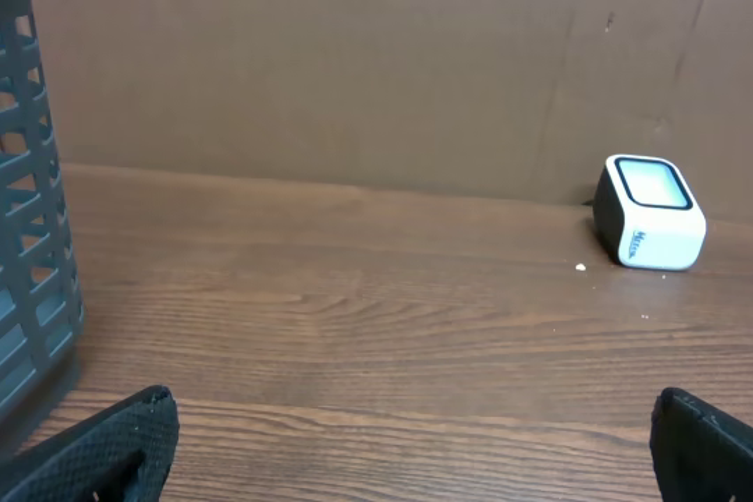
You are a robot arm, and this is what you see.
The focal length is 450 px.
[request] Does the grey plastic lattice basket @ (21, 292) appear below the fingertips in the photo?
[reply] No.
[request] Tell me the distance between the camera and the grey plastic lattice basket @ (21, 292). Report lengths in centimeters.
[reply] 22.2 centimetres from the camera.
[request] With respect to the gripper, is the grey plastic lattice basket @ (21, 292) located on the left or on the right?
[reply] I'd say left.
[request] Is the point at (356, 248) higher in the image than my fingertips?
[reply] Yes.
